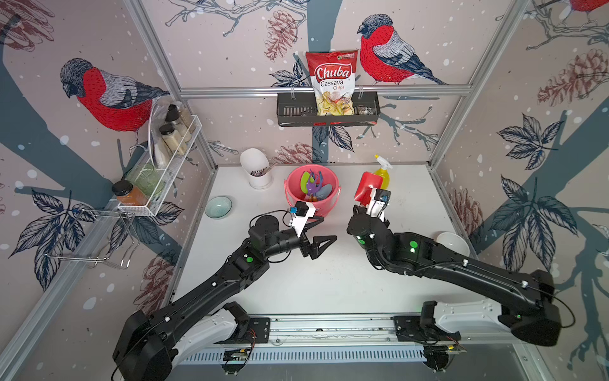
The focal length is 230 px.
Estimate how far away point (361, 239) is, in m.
0.48
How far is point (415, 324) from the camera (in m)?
0.75
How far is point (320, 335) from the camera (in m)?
0.74
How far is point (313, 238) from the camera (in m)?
0.60
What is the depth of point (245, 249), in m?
0.60
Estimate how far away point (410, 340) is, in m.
0.68
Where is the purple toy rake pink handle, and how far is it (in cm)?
(314, 183), 98.3 cm
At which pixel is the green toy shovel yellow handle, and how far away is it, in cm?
(303, 181), 99.8 cm
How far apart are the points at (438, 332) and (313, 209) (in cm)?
49.9
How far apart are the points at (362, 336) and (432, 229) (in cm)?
52.7
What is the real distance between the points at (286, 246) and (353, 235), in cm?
20.4
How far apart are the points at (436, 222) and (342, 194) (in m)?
0.46
